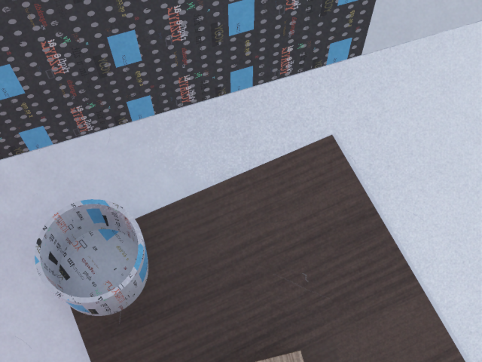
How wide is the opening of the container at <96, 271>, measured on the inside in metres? 0.073 m.
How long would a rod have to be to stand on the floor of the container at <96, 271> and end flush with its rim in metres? 0.049 m.
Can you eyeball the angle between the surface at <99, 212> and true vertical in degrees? 2 deg.
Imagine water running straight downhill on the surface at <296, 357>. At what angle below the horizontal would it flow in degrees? 0 deg.
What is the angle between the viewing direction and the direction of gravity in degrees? 24 deg.
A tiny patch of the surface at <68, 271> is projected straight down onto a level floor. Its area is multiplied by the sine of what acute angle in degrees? 90 deg.
